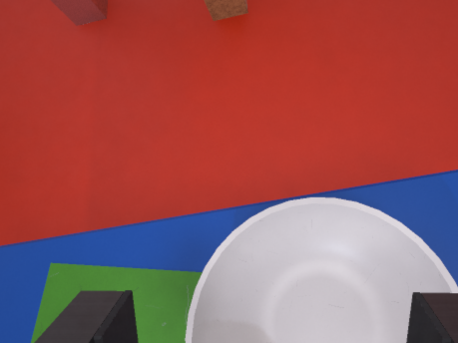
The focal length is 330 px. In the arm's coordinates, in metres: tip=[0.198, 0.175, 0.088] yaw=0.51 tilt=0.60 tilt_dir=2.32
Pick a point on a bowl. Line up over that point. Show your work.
Bowl: at (314, 277)
Where the gripper would land if lowered straight down: (297, 303)
Error right in the image: about 0.009 m
Error up in the image: about 0.012 m
Image right, in the arm's axes = (cos(yaw), sin(yaw)) = (cos(0.51), sin(0.51)) = (0.873, 0.488)
Image up, in the arm's axes = (-sin(yaw), cos(yaw)) = (-0.488, 0.873)
Move = error right * image right + error up * image up = 0.009 * (0.873, 0.488) + 0.012 * (-0.488, 0.873) = (0.002, 0.015) m
Target = tip + move = (0.198, 0.175) + (0.002, 0.015) = (0.200, 0.190) m
Distance to move = sqrt(0.002^2 + 0.015^2) = 0.015 m
Lined up already (within 0.02 m)? 0.015 < 0.02, so yes
